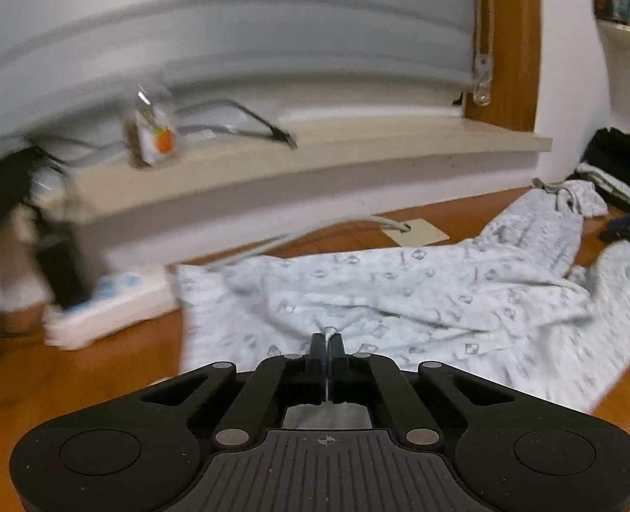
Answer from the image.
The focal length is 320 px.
please estimate depth for the spot at pixel (73, 202)

21.1 cm

In this picture, how far from the camera is the spot at pixel (334, 157)?

29.9 cm

Camera-wise, the spot at pixel (231, 382) or the spot at pixel (560, 359), which is closer?

the spot at pixel (231, 382)

